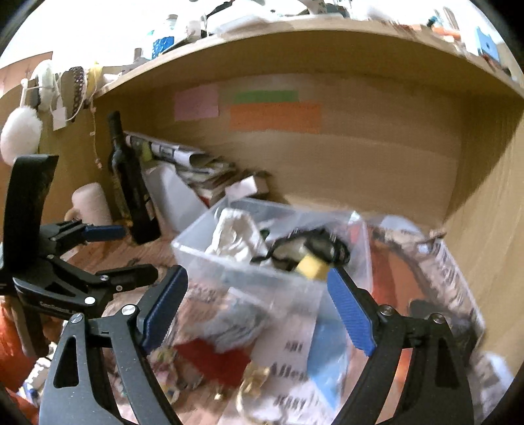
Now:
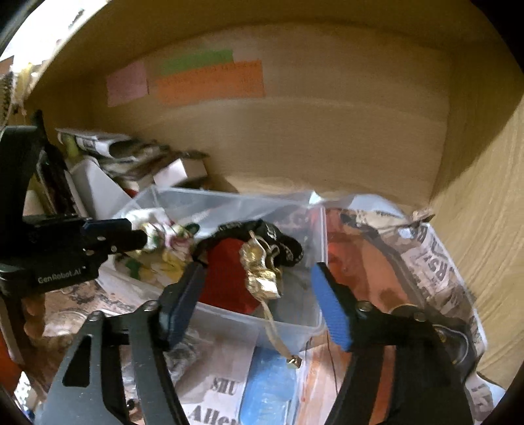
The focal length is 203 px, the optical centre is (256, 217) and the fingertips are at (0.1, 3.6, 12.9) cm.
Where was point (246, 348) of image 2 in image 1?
[310, 319]
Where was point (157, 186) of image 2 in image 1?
[229, 196]
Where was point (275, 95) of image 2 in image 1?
[331, 133]
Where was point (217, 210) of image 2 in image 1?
[280, 220]
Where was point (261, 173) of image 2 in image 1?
[314, 193]
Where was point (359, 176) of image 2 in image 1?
[389, 200]
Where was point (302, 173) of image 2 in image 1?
[345, 195]
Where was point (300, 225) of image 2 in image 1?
[342, 237]
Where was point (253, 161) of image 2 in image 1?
[308, 183]
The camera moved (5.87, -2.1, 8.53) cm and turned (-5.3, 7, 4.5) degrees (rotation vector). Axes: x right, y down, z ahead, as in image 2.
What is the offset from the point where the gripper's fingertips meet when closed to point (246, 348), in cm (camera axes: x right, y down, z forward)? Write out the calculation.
In image 1: (310, 319)
Lens distortion: too large to triangulate
Depth by eye ≈ 16.5 cm
Right of the camera ≈ -1.0 cm
Down from the camera ≈ 12.7 cm
From the fingertips = (right, down, depth) − fingertips = (-1.0, 12.7, 16.5) − (0.1, 3.6, 12.9) = (-1.1, 9.1, 3.6) cm
Between the fingers? no
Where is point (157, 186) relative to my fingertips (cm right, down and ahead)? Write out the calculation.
In image 1: (229, 196)
Lens distortion: too large to triangulate
Depth by eye ≈ 28.4 cm
Right of the camera ≈ -15.3 cm
Down from the camera ≈ -4.7 cm
From the fingertips = (right, down, depth) − fingertips = (-15.3, -4.7, 28.4) − (0.1, 3.6, 12.9) = (-15.4, -8.3, 15.5) cm
Between the fingers? no
